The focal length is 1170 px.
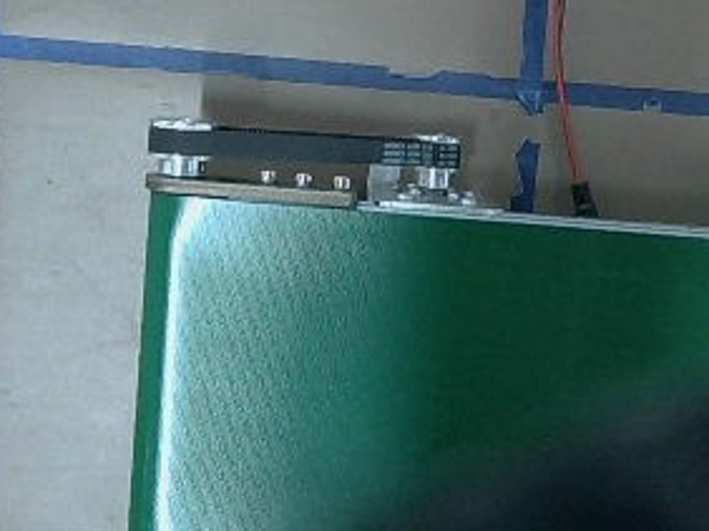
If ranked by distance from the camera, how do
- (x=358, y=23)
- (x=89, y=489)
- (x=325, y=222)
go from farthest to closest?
(x=89, y=489), (x=358, y=23), (x=325, y=222)

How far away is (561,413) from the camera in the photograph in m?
0.45

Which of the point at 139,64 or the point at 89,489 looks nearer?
the point at 139,64

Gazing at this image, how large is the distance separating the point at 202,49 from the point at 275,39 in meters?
0.03

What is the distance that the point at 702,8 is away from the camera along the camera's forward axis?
497 mm

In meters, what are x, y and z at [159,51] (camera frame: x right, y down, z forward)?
(-0.085, -0.093, 0.501)

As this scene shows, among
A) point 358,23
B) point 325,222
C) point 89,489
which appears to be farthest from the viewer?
point 89,489

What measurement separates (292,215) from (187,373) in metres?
0.07

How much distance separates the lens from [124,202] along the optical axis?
0.51 meters

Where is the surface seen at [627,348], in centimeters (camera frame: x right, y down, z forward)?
(10.2, 3.1, 44.6)

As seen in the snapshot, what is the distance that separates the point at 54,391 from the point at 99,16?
0.17 meters

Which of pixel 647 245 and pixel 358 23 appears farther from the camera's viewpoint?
pixel 358 23

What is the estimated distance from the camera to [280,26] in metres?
0.50

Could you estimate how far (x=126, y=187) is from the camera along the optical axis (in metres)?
0.51

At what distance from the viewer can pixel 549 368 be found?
0.45 meters

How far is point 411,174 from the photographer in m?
0.47

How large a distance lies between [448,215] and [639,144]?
0.383 feet

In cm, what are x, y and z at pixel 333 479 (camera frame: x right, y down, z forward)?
(-0.8, 8.1, 45.6)

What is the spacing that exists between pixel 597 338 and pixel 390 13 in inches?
6.45

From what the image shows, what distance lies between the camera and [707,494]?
0.17m

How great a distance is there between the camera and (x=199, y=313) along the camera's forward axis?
44.5 cm

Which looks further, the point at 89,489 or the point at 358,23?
the point at 89,489

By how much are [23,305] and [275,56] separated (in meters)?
0.16
